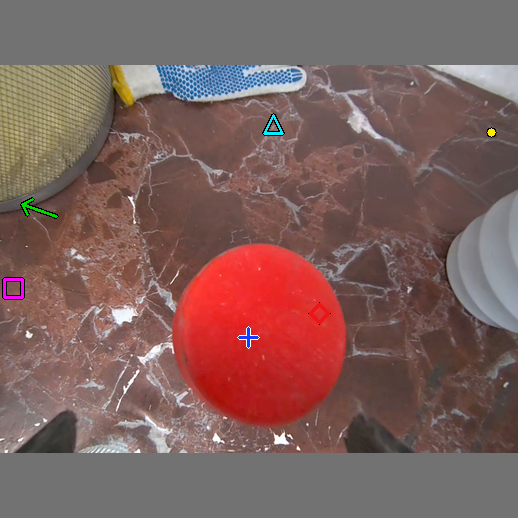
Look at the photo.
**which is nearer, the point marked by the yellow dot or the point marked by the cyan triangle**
That's the point marked by the cyan triangle.

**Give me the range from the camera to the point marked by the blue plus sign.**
Depth: 103 millimetres.

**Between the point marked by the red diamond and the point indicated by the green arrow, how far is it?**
Close to 263 millimetres.

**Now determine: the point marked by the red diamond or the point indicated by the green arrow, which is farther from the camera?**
It's the point indicated by the green arrow.

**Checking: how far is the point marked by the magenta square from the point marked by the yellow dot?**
About 490 millimetres apart.

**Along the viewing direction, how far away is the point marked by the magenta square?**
It's about 199 millimetres away.

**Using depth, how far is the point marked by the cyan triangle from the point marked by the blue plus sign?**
Around 245 millimetres, point to point.

